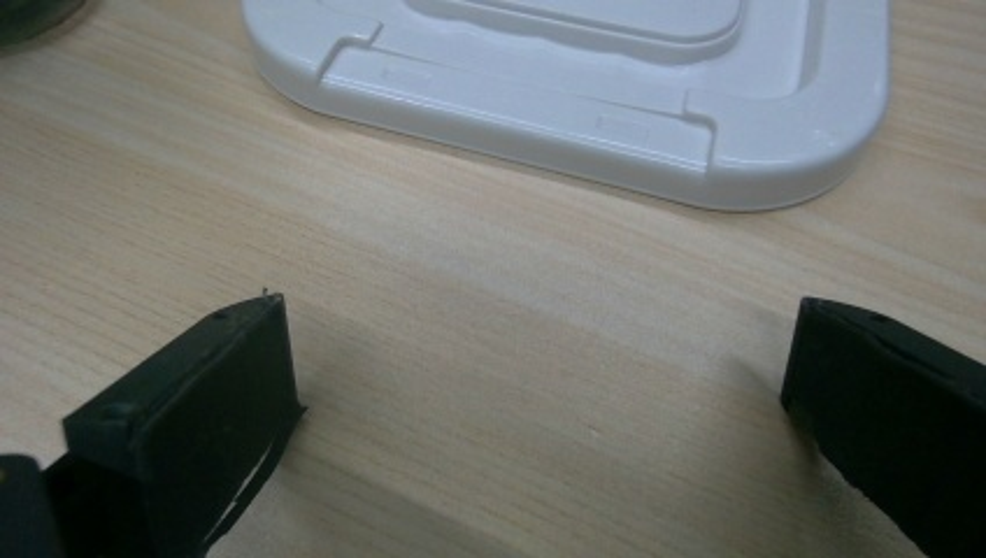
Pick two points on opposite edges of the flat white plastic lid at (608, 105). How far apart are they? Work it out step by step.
Physical size ≈ 13.9 cm
Endpoints: (303, 105), (884, 105)
Apparent size = 884 - 303 = 581 px
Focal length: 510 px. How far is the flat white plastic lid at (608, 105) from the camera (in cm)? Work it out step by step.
Distance = focal length · physical size / apparent size = 510 · 13.9 / 581 = 12.2 cm
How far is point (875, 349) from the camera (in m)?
0.066
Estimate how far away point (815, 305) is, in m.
0.076
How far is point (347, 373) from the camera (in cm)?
10.0
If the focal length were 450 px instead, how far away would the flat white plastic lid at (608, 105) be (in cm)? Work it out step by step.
Distance = focal length · physical size / apparent size = 450 · 13.9 / 581 = 10.8 cm
